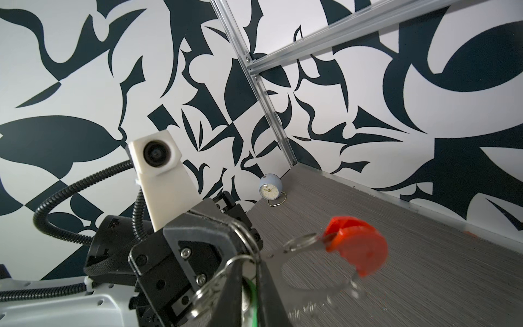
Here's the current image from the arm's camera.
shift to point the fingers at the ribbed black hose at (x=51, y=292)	23.6 cm to the left; 13.8 cm down
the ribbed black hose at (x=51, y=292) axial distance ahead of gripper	7.2 cm
